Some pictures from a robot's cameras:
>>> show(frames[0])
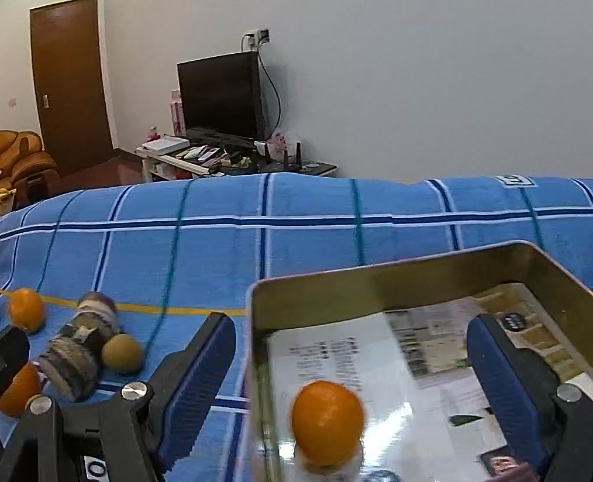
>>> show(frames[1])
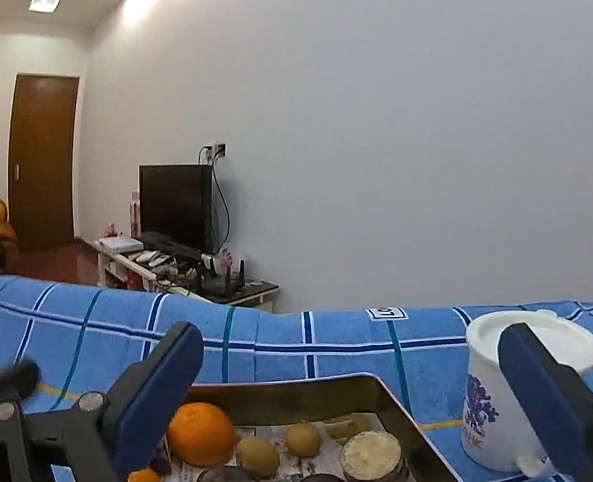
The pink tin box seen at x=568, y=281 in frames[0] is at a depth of 0.18m.
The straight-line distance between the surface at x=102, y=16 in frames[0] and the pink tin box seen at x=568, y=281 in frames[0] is 4.84m.
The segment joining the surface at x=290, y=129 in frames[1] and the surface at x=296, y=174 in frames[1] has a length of 0.20m.
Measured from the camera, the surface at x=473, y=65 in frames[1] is 0.98m away.
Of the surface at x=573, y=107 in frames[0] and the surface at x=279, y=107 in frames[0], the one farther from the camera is the surface at x=279, y=107 in frames[0].
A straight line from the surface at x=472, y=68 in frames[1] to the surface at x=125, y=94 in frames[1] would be 2.80m long.
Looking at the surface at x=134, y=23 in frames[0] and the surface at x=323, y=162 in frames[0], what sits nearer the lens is the surface at x=323, y=162 in frames[0].
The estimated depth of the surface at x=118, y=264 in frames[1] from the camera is 2.14m.
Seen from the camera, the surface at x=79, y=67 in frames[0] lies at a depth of 3.35m.
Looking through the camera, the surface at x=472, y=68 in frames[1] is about 0.98m away.
